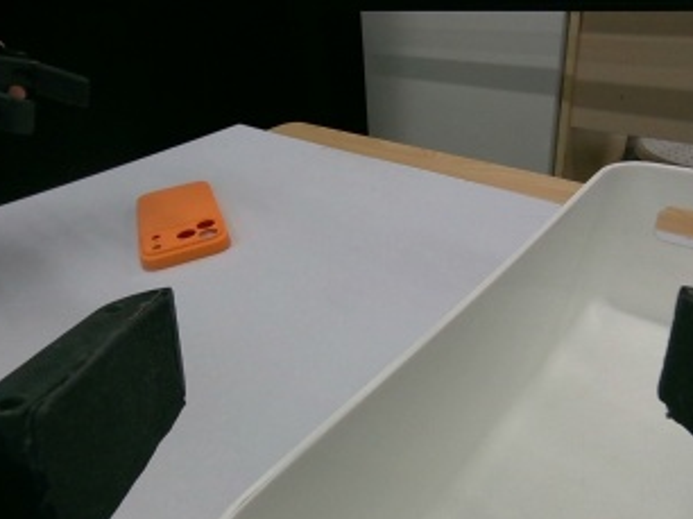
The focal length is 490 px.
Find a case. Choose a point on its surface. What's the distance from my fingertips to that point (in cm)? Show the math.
Where the fingertips would meet: at (413, 300), depth ≈ 11.2 cm
Case: at (182, 225), depth ≈ 44.4 cm
Ahead = object depth - fingertip depth = 44.4 - 11.2 = 33.2 cm
Right of the fingertips ≈ -18.3 cm
Down from the fingertips ≈ -4.8 cm
Distance = √(ahead² + right² + down²) = √(33.2² + (-18.3)² + (-4.8)²) = 38.2 cm
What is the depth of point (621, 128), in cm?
136.6
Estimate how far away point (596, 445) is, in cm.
22.9
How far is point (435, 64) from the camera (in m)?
1.61
